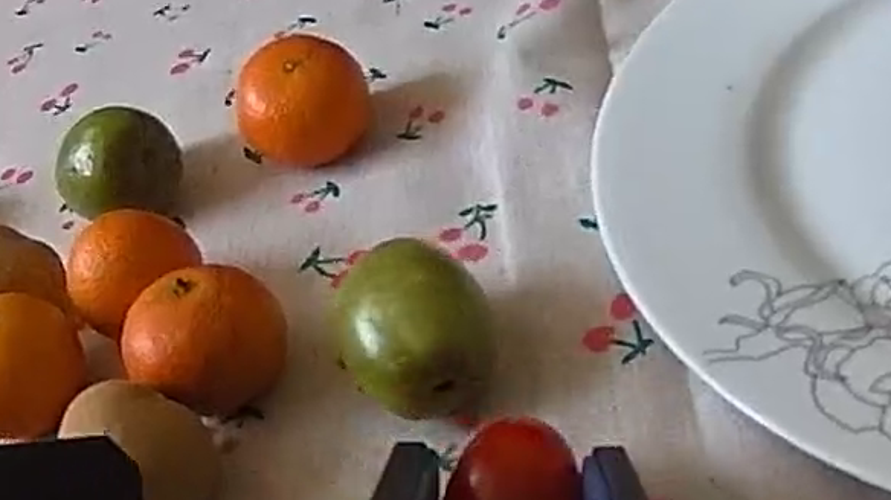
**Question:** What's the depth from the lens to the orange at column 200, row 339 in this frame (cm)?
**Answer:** 20.1 cm

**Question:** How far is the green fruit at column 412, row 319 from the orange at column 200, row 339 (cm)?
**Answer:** 4.1 cm

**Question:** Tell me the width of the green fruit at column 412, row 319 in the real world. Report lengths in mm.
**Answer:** 28 mm

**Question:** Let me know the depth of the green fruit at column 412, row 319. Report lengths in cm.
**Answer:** 19.1 cm

